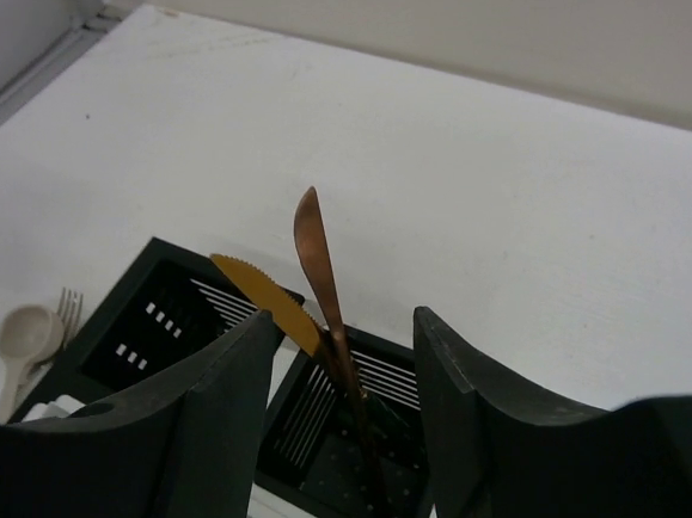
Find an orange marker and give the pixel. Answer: I'd need a view that shows the orange marker, and this one doesn't.
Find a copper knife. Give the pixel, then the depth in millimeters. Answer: <322, 267>, 229 mm
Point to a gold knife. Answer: <261, 297>
